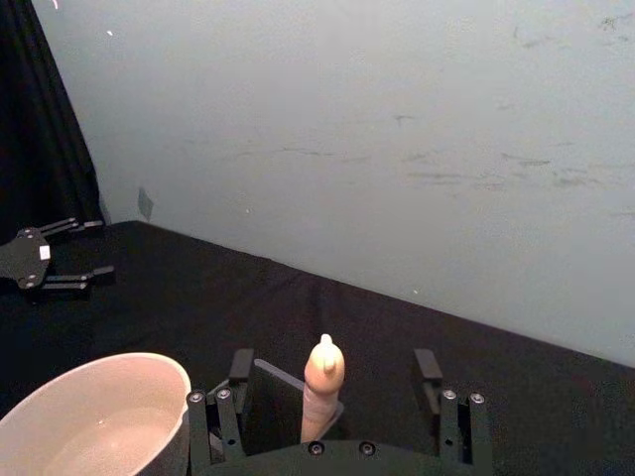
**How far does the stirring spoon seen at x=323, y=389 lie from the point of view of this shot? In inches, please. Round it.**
6 inches

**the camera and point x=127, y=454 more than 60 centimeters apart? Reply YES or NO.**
NO

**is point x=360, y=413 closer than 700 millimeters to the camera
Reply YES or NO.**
YES

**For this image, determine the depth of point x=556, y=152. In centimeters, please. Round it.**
33 centimeters

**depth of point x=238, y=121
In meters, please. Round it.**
0.56 meters

